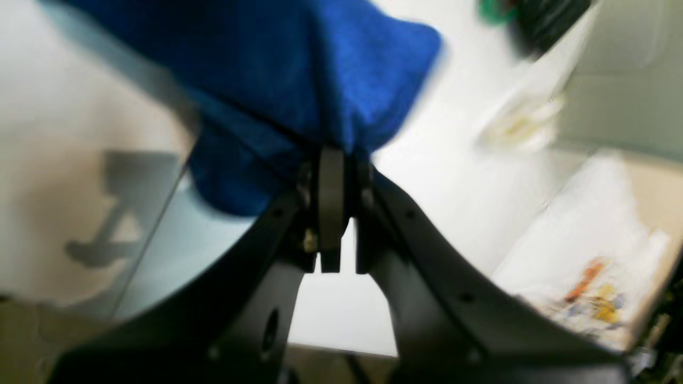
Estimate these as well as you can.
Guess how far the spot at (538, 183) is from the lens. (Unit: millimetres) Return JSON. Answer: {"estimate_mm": 453}
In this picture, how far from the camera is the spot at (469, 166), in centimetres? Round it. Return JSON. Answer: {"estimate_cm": 38}
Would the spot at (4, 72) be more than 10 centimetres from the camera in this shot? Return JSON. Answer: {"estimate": true}
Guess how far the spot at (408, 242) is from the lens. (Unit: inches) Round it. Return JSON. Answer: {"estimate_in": 3}
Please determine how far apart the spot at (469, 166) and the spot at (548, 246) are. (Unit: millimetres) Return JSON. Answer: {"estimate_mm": 289}
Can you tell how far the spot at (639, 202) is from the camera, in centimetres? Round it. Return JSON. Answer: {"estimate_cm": 64}
